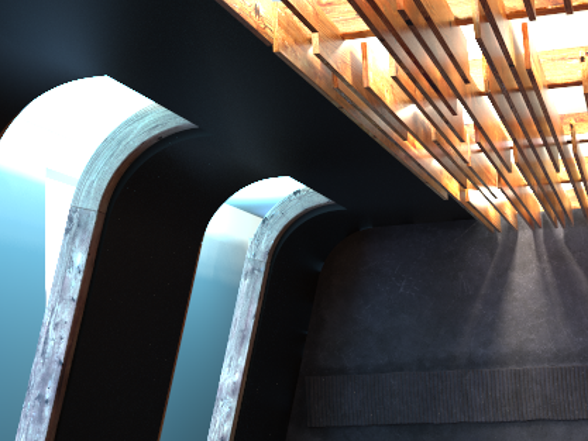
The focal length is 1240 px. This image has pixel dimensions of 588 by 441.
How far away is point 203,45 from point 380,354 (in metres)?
6.72

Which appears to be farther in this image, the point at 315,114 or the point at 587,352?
the point at 587,352

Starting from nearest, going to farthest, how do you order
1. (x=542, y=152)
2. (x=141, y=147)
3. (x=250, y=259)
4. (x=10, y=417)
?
(x=141, y=147) < (x=542, y=152) < (x=10, y=417) < (x=250, y=259)

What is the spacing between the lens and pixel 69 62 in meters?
5.23

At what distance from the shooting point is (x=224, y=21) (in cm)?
476

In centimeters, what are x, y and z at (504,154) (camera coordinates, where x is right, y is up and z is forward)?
(125, 40, 745)

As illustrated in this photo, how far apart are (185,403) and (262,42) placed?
6803mm

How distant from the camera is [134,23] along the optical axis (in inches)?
186

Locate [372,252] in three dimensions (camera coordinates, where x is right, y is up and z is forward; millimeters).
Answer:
(723, -289, 11536)

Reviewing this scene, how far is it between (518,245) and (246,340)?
2.75 metres

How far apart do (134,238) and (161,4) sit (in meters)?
3.06

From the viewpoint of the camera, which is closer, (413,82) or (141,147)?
(413,82)

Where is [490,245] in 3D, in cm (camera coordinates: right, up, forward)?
(175, -22, 1126)

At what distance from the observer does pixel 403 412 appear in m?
11.3

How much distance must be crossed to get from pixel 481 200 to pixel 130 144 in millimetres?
3781

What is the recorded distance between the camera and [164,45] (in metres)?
5.05

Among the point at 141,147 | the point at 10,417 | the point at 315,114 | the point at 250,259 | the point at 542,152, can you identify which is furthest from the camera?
the point at 250,259

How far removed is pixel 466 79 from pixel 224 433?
5322mm

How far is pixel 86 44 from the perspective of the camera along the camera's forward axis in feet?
16.3

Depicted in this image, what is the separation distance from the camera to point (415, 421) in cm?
1124

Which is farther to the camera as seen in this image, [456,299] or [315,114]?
[456,299]

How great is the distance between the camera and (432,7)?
4468 millimetres

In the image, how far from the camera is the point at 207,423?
39.2ft
